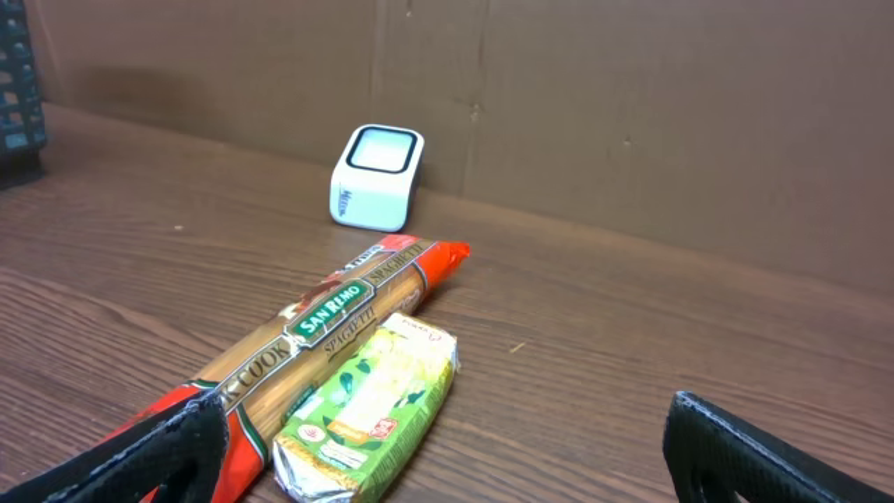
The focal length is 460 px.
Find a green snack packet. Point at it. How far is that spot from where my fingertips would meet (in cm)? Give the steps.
Where the fingertips would meet: pixel (442, 416), depth ≈ 9.5 cm
Green snack packet: pixel (345, 442), depth ≈ 24.3 cm
Forward = object depth − fingertip depth = 24.3 − 9.5 = 14.8 cm
Right of the fingertips ≈ -5.2 cm
Down from the fingertips ≈ 6.9 cm
Total distance = √(forward² + right² + down²) = √(14.8² + (-5.2)² + 6.9²) = 17.1 cm
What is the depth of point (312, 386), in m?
0.273
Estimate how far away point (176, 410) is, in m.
0.082
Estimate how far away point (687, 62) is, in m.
0.491
